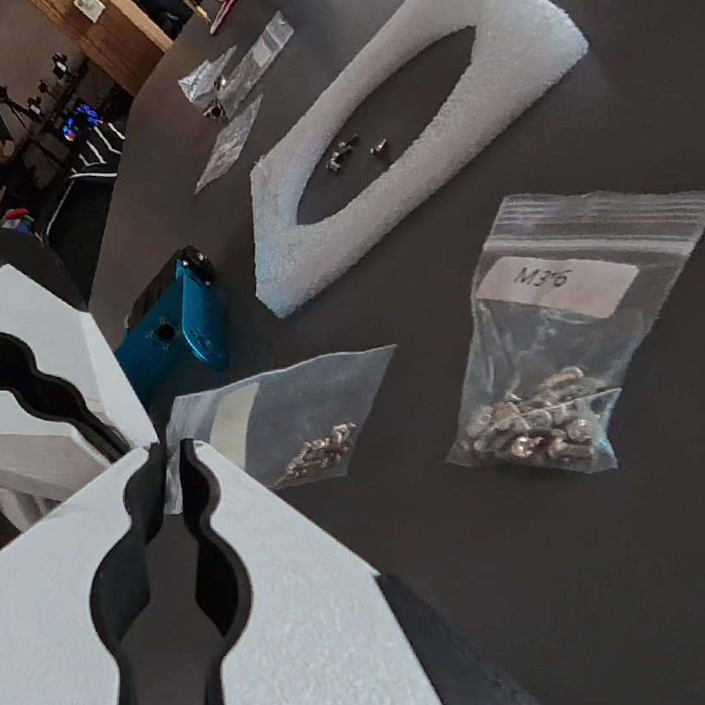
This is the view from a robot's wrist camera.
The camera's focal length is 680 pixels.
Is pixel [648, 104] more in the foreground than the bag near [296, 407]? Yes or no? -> no
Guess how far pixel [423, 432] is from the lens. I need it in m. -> I'd say 0.181 m.
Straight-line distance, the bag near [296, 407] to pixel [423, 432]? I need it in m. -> Estimated: 0.034 m.
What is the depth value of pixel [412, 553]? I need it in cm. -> Maybe 15.8 cm.
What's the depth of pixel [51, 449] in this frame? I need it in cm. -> The depth is 15.2 cm.
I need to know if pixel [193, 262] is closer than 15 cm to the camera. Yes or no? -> no
